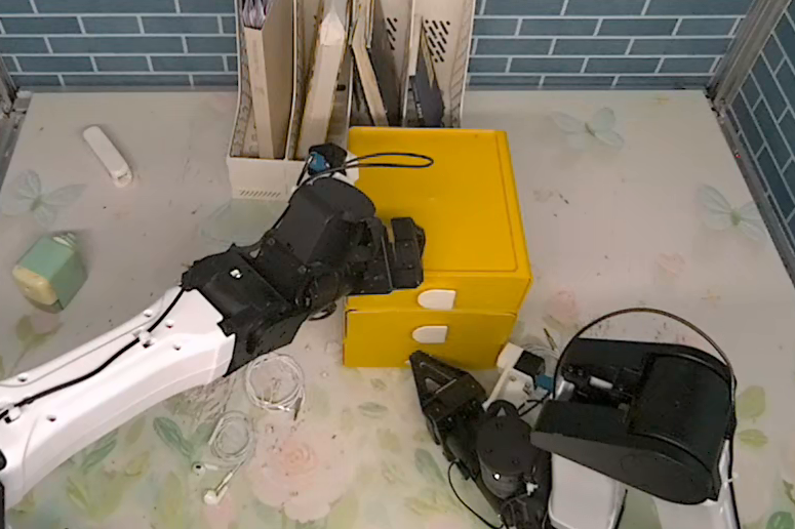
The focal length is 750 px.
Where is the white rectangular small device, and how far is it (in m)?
(119, 172), 1.095 m
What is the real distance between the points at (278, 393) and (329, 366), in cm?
7.1
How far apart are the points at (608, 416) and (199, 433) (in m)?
0.507
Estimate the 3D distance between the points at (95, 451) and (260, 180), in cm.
40.0
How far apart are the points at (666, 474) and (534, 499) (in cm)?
23.9
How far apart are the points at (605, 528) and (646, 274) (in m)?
0.438
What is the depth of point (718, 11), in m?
1.157
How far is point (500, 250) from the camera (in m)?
0.780
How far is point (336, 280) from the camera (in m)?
0.663
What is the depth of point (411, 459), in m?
0.864
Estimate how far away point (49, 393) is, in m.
0.465
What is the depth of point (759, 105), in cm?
119.1
